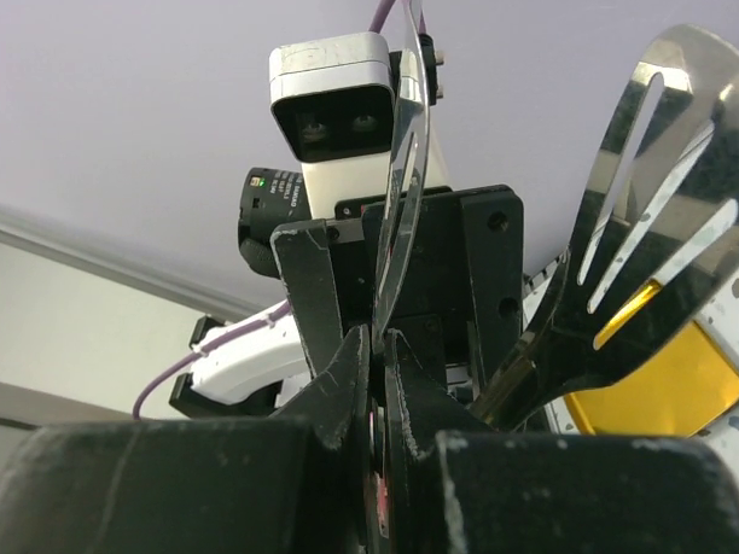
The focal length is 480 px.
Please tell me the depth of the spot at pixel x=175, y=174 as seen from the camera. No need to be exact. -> 26 inches.
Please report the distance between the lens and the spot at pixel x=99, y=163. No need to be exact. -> It's roughly 25 inches from the lens.
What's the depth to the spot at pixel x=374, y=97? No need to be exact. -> That's 6 inches.
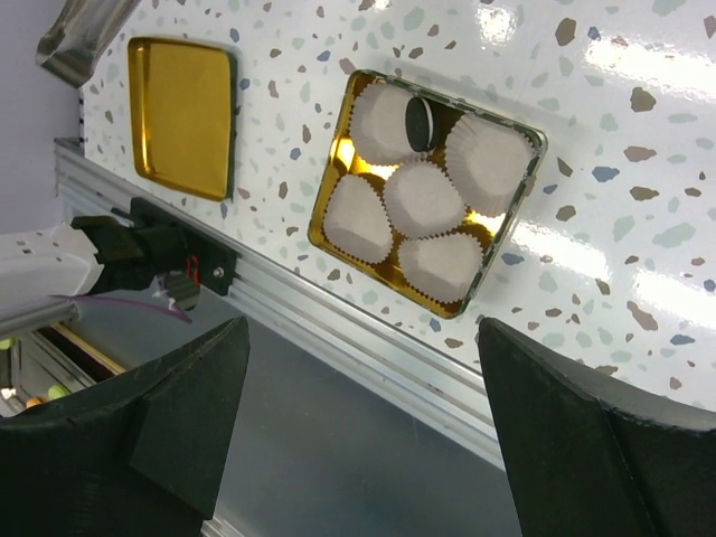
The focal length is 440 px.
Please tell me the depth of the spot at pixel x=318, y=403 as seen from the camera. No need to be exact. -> 22 inches.
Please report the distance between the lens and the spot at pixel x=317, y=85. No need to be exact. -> It's roughly 18 inches from the lens.
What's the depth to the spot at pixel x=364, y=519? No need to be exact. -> That's 23 inches.
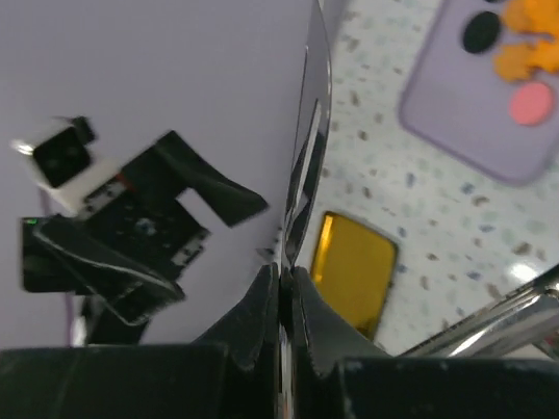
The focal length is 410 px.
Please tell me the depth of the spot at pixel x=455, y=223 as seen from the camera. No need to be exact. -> 20 inches.
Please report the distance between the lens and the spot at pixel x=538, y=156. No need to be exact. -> It's roughly 16 inches from the lens.
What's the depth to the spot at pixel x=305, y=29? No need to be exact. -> That's 28 inches.
